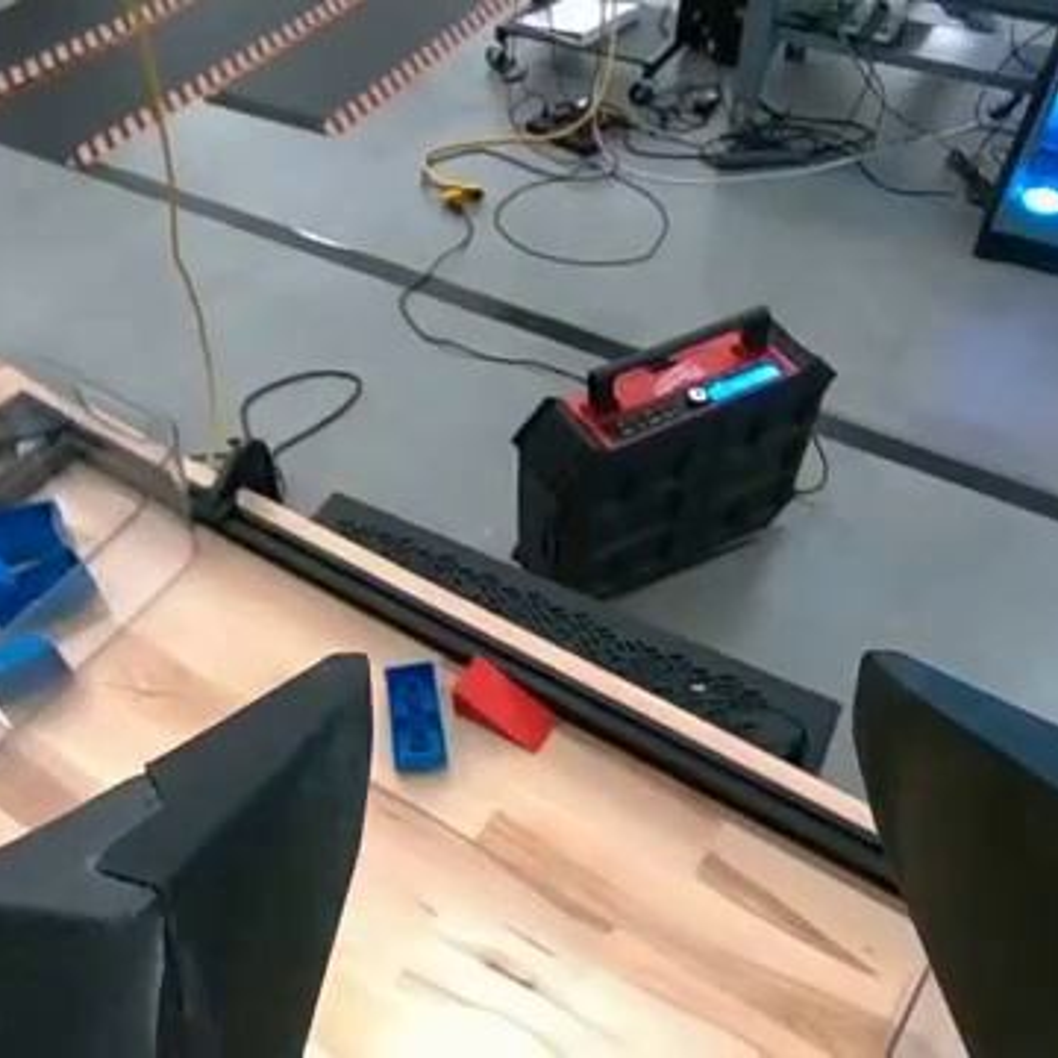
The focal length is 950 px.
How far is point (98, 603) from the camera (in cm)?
64.4
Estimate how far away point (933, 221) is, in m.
2.569
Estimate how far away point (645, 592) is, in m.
1.721
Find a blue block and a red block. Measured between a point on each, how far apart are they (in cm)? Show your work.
Blue block: at (415, 715), depth ~ 57.2 cm
Red block: at (504, 706), depth ~ 58.5 cm
Difference across the image ~ 5.3 cm
Depth difference = 58.5 - 57.2 = 1.3 cm
Total distance = sqrt(difference across the image**2 + depth difference**2) = sqrt(5.3**2 + 1.3**2) = 5.5 cm
